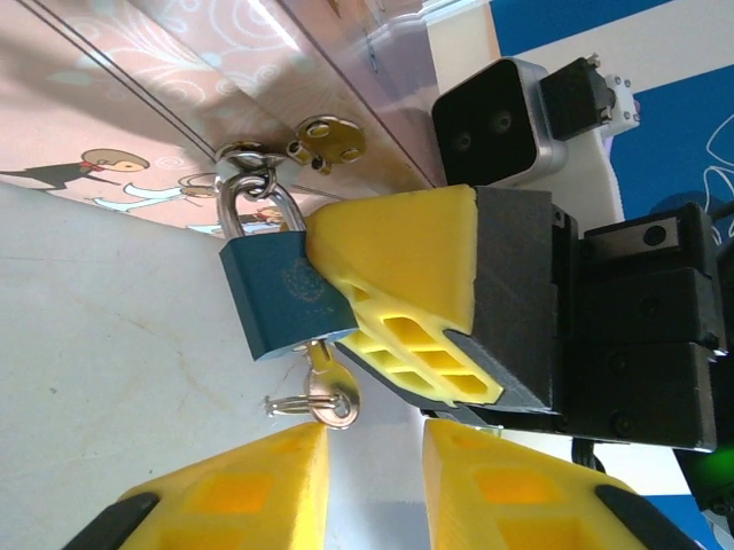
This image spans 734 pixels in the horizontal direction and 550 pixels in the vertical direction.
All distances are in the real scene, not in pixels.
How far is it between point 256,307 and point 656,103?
2.413ft

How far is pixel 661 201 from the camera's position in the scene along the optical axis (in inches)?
24.34

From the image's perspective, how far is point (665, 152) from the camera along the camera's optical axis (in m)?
0.620

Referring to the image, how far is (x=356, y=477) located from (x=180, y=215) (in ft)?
0.564

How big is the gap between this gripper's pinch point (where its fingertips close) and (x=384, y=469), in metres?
0.208

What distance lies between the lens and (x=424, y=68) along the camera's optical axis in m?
0.180

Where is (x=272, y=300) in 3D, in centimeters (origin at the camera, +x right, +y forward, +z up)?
(-1.7, 8.3, -0.5)

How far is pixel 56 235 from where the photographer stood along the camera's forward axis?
0.115m

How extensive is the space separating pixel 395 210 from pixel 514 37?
0.735 m

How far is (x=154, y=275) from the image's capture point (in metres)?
0.142

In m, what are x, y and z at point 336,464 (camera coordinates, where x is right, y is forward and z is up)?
(-0.016, 0.226, -0.096)

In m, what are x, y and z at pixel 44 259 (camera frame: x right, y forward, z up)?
(-0.080, 0.110, 0.004)

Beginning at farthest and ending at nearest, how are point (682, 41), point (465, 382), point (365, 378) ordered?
point (682, 41) → point (365, 378) → point (465, 382)

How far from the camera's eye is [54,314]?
11.0 cm

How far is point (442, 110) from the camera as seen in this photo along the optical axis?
17.1cm

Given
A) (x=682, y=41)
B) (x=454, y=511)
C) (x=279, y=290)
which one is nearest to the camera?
(x=454, y=511)

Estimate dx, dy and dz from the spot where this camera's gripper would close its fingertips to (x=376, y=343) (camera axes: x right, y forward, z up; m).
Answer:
(0.001, 0.014, 0.018)

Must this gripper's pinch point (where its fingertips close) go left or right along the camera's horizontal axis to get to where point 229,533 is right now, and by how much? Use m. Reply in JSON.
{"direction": "left", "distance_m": 0.019}

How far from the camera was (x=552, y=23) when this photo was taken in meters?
0.678

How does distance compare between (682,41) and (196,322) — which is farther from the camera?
(682,41)

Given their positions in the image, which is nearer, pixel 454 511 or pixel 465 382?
pixel 454 511

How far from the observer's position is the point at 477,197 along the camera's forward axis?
8.8cm

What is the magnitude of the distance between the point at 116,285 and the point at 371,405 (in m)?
0.186

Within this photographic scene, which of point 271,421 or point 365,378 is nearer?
point 271,421

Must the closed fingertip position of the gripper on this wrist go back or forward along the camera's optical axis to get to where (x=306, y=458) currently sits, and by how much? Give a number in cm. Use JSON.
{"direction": "back", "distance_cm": 2.0}

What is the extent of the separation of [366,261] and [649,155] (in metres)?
0.687

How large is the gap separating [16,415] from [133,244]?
56 mm
